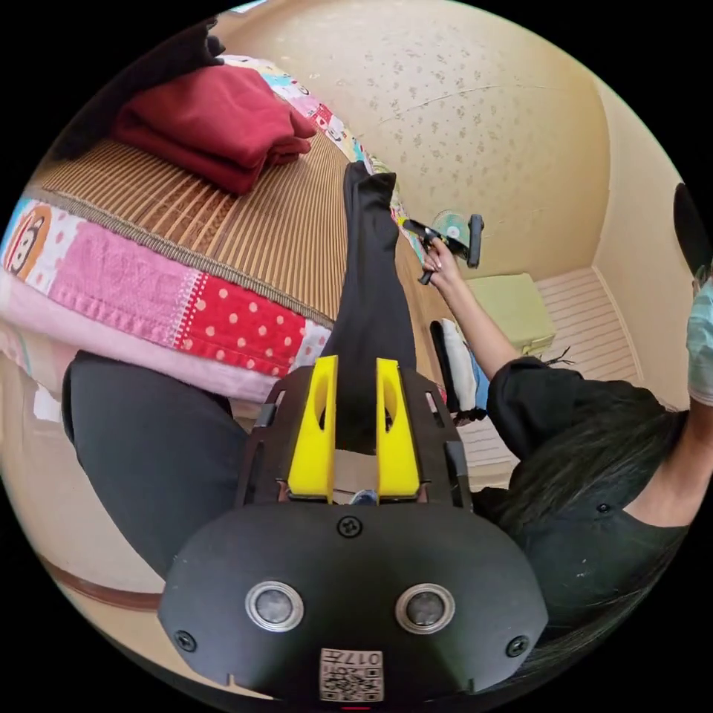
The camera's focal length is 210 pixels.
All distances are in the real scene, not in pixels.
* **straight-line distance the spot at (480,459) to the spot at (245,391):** 283.0 centimeters.
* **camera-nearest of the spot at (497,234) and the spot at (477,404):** The spot at (477,404).
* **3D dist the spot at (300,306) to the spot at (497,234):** 220.9 centimeters.
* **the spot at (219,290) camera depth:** 15.5 centimeters.
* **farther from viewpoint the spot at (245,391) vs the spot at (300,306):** The spot at (300,306).
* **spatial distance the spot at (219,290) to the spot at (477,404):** 101.1 centimeters.
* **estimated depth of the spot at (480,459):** 221.5 centimeters.
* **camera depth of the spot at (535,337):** 174.6 centimeters.
